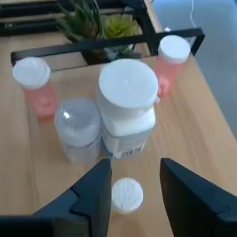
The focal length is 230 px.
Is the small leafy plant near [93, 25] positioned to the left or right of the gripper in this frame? left
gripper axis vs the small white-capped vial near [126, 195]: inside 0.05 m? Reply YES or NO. YES
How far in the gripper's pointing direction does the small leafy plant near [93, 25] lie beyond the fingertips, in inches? 11.4 in
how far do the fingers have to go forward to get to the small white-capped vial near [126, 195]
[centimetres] 1.2 cm
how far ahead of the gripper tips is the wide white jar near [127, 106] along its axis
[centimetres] 4.0 cm
